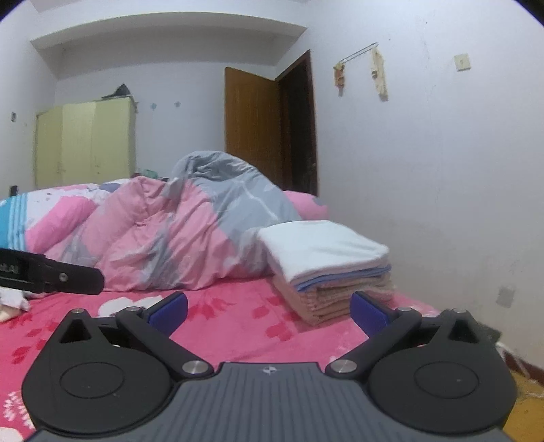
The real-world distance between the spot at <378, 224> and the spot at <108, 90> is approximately 2.98 meters.
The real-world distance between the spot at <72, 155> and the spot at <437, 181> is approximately 2.77 meters.
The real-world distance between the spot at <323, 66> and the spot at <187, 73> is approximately 1.55 meters.
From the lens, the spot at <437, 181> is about 1.10 meters away.
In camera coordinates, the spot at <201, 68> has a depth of 2.40 meters.
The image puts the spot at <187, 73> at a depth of 2.35 meters.
